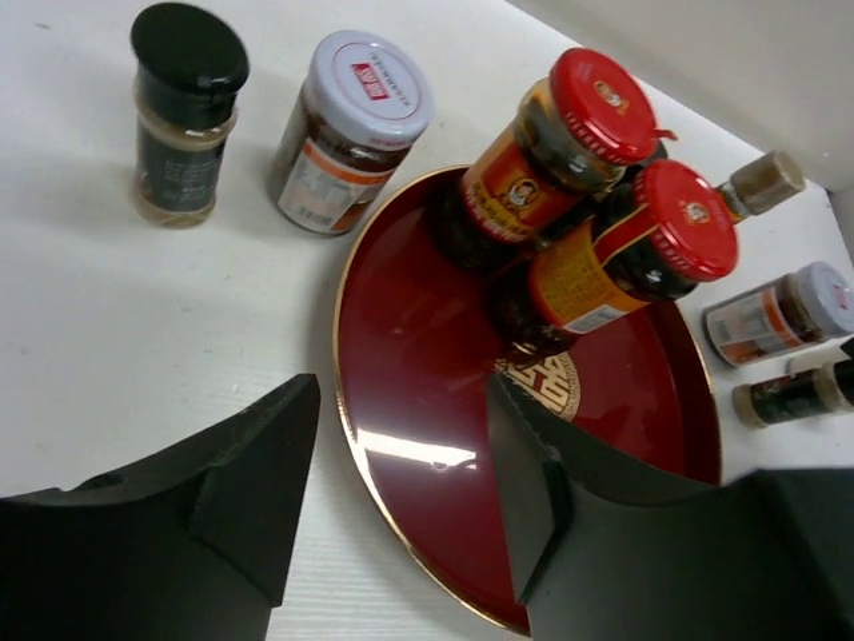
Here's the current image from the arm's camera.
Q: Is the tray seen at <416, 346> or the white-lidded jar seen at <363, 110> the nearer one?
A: white-lidded jar
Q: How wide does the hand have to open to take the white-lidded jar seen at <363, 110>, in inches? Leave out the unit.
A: 2.2
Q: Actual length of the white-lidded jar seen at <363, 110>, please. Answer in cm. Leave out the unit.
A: 10.6
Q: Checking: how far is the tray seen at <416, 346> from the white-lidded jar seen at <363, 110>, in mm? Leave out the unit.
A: 136
